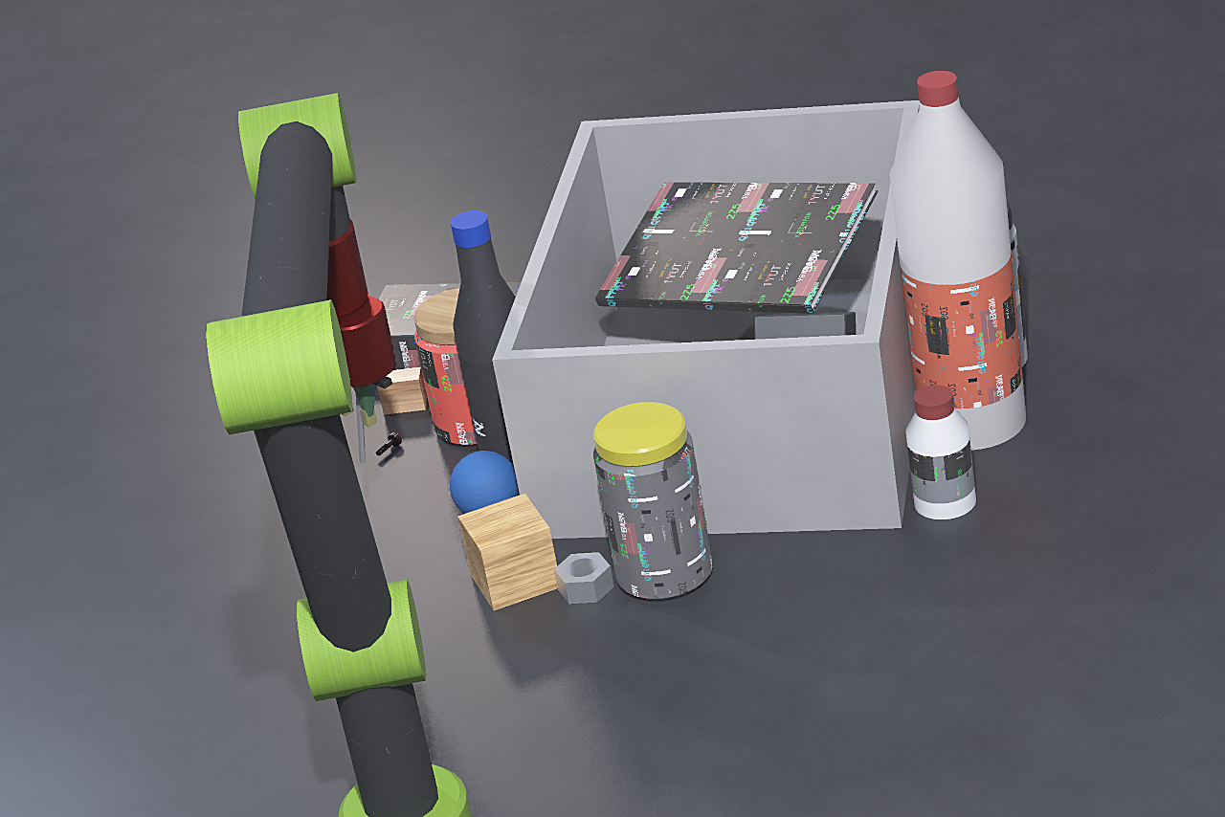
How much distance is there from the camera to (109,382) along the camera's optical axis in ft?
8.698

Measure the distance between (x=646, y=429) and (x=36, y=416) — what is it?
699mm

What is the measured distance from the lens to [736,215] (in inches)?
97.24

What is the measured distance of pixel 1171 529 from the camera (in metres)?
2.208

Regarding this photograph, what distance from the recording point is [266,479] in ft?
8.094

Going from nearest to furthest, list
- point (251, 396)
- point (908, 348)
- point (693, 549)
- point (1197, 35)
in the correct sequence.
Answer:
point (251, 396)
point (693, 549)
point (908, 348)
point (1197, 35)

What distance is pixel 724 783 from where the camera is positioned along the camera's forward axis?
6.670 ft

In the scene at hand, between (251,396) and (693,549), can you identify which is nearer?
(251,396)

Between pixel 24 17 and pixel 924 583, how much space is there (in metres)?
1.647

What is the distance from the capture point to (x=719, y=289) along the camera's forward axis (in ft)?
7.900

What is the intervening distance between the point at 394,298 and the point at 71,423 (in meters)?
0.310

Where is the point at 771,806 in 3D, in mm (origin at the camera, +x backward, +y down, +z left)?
(-2004, 275, -110)

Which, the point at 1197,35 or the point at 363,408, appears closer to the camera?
the point at 363,408

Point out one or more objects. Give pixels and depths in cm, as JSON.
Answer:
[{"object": "book", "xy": [738, 246], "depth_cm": 243.9}, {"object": "bolt", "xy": [391, 441], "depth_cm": 247.4}]

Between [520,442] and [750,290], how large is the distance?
0.250m

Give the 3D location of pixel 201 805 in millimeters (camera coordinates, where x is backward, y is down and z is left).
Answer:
(-2102, 288, 298)

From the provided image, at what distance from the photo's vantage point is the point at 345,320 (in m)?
2.199

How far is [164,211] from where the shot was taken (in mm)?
2930
